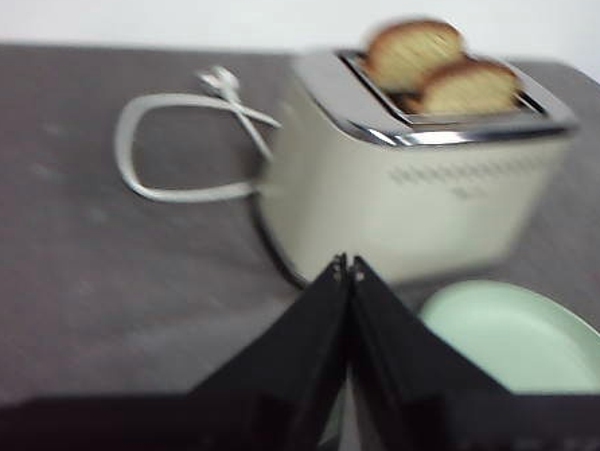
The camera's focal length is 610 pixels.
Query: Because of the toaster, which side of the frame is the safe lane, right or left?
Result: left
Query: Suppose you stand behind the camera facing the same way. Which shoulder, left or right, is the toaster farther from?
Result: left
